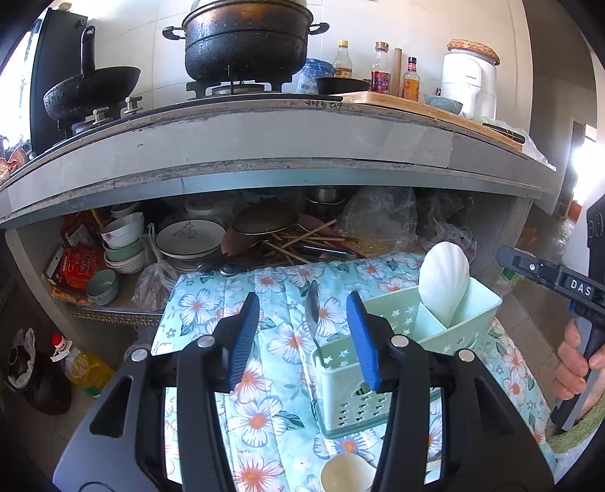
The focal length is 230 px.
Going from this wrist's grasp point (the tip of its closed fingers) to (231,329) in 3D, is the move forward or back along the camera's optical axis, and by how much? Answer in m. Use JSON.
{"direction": "back", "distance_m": 0.046}

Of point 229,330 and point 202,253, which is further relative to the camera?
point 202,253

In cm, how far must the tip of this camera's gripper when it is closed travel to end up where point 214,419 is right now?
8.9

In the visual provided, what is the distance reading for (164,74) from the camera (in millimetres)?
534

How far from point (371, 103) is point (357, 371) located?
11.35 inches

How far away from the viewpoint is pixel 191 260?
1.659 ft

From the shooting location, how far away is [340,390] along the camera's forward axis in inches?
5.27

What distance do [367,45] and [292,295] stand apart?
83.7 cm

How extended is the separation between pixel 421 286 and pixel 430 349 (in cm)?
7.2

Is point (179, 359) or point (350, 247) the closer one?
point (179, 359)

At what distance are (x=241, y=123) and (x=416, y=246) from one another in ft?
1.913

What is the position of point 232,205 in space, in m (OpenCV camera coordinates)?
(-0.213, -0.106, 0.667)

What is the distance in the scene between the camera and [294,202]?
0.742 metres

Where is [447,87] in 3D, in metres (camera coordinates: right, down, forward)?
(0.513, -0.550, 0.579)

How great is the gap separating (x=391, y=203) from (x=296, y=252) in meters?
0.262

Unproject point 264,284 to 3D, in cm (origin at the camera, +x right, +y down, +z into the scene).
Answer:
(-6.7, 7.2, 38.3)

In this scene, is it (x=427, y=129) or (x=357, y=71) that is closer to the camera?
(x=427, y=129)

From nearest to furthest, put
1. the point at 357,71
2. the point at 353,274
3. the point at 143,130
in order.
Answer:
the point at 143,130 < the point at 353,274 < the point at 357,71

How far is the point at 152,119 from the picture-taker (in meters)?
0.188

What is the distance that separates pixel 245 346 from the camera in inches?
3.40

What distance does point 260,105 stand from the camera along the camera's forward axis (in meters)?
0.207

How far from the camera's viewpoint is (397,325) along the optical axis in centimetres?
20.7

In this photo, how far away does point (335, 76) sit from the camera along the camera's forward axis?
0.599m

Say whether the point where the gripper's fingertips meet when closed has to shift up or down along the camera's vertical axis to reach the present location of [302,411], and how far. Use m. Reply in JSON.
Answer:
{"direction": "down", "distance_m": 0.156}

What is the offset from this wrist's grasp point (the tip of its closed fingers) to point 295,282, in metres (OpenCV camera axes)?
(-0.015, 0.035, 0.259)

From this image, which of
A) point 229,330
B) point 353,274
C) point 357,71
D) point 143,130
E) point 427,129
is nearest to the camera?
point 229,330

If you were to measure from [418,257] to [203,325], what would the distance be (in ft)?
1.392
